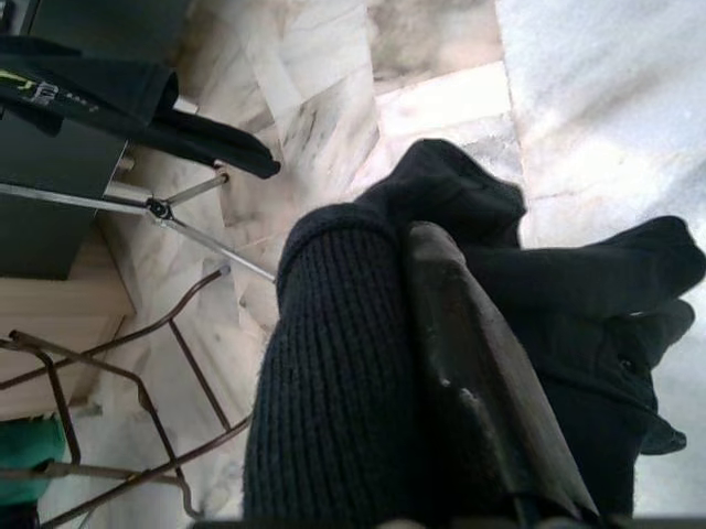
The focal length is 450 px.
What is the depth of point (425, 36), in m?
0.957
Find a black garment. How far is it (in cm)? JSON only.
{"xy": [124, 98], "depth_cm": 71.5}
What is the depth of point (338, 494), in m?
0.063
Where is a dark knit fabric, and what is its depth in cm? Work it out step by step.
Pixel: (359, 368)
Opposite edges: (264, 362), (412, 367)
Span in pixels = sqrt((412 - 264)^2 + (367 - 362)^2) = 148 px
Actual span ≈ 2.1 cm
Depth = focal length * actual span / span in pixels = 450 * 2.1 / 148 = 6.4 cm
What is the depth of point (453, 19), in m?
0.919
